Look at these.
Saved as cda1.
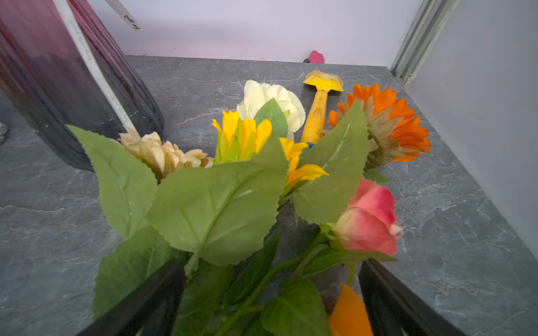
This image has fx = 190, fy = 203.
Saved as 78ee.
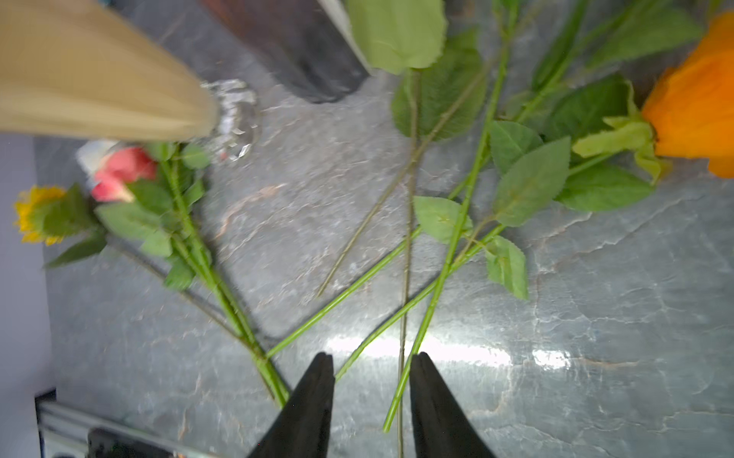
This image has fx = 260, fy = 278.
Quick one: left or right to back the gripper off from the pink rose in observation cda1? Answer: left
